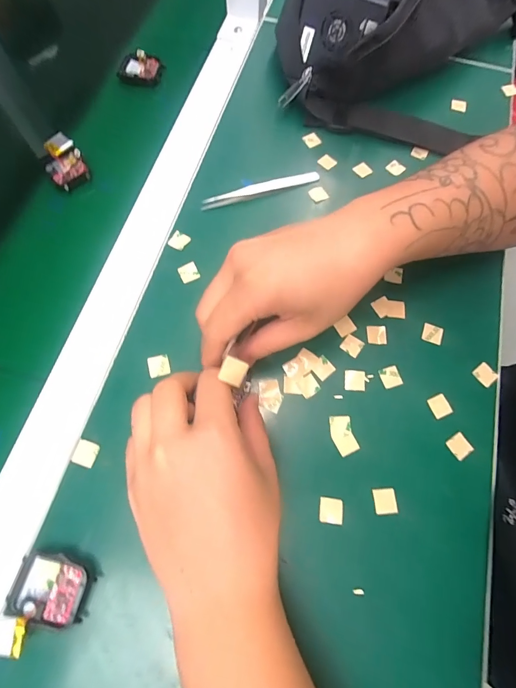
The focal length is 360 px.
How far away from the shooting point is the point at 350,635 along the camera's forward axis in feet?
0.727

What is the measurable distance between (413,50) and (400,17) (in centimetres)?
6.7

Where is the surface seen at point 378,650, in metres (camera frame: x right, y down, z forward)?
(0.075, 0.191, 0.223)

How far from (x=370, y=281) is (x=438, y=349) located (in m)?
0.111

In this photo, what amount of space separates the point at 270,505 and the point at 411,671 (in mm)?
146

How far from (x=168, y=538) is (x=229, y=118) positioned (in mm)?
498

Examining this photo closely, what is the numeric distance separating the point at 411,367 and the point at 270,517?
16.7 centimetres

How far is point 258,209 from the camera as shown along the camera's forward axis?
0.335 metres

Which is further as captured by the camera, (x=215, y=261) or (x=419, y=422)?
(x=215, y=261)

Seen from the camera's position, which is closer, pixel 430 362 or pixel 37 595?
pixel 37 595

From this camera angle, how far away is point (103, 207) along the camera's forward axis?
0.362 metres

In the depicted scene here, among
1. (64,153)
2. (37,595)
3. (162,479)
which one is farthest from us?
(64,153)

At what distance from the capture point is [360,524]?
0.246m

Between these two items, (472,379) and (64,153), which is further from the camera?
(64,153)

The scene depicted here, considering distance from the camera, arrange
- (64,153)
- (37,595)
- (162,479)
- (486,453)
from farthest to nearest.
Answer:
(64,153) > (486,453) > (37,595) > (162,479)

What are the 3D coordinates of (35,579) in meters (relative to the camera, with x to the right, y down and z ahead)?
(-0.141, 0.149, 0.227)

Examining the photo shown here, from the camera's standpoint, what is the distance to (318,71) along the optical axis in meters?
0.352

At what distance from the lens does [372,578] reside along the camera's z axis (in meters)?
0.237

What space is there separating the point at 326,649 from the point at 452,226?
0.279 m

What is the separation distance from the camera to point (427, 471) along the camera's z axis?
10.30 inches

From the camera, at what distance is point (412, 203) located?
9.10 inches

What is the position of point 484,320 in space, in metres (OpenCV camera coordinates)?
(0.190, -0.019, 0.300)

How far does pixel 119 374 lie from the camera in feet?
0.905
